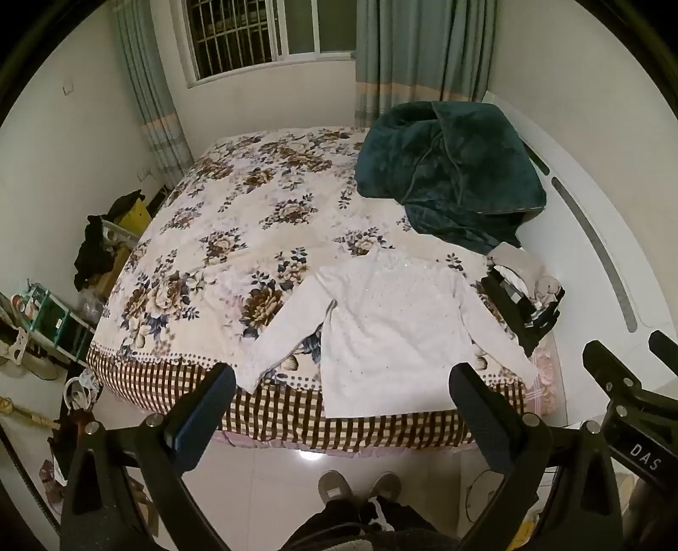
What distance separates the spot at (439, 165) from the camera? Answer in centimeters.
That's 102.5 cm.
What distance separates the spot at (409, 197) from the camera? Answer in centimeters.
That's 104.4 cm.
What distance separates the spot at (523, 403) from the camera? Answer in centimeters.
That's 58.5 cm.
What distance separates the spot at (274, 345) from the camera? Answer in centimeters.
That's 71.5 cm.
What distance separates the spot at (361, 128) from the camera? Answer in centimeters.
That's 152.5 cm.
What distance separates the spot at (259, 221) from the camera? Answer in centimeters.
That's 103.3 cm.
